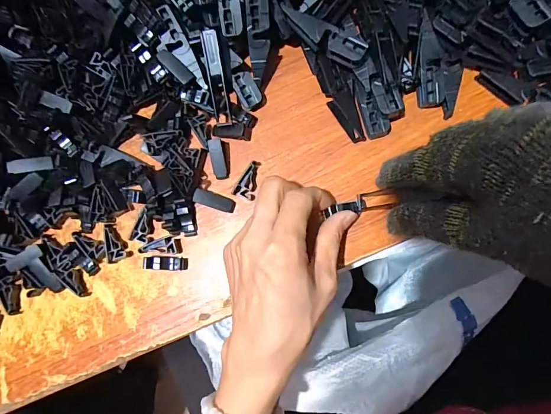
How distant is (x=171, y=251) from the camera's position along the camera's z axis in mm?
265

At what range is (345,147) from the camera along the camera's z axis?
270mm

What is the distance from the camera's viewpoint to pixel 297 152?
0.28 metres

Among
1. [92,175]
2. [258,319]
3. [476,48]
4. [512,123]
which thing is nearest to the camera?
[512,123]

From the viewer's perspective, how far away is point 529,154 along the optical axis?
155 millimetres

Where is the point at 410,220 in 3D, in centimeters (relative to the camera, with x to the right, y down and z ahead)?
(8.1, 0.8, 21.3)

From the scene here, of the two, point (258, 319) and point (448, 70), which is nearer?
point (258, 319)

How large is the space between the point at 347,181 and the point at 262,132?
3.03 inches

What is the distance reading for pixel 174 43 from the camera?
0.850 feet

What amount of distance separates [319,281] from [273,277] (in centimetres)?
3.3

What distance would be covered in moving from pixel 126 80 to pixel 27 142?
9.1cm

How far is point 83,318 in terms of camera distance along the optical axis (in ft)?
0.90

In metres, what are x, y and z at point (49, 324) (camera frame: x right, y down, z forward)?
(-0.175, 0.092, 0.274)

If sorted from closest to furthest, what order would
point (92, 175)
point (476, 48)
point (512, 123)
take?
point (512, 123) < point (476, 48) < point (92, 175)

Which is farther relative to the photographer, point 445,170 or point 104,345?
point 104,345

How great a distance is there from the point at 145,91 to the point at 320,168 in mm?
149

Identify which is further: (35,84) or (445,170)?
(35,84)

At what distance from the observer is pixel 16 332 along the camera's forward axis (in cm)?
27.6

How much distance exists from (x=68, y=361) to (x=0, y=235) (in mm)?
111

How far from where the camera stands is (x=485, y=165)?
163mm

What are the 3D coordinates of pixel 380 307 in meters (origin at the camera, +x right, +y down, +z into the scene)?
(0.120, 0.115, 0.403)

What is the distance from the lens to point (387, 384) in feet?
0.90

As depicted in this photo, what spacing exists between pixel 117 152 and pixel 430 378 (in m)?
0.31
